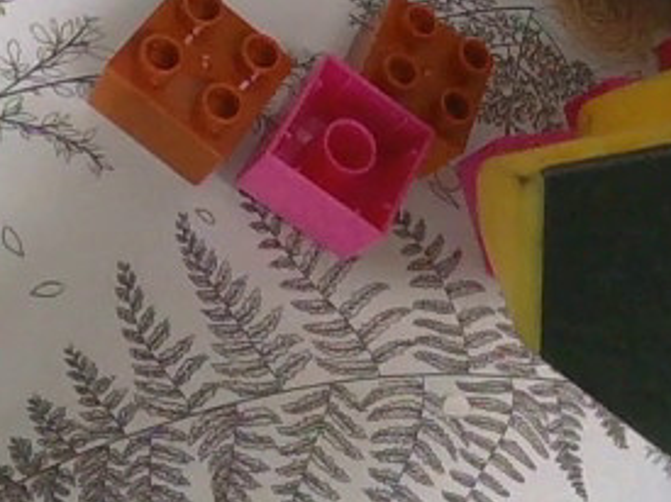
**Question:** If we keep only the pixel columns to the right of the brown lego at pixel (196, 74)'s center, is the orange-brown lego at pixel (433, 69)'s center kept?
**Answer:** yes

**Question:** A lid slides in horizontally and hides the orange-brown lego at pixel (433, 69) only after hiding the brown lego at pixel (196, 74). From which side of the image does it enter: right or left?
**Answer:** left

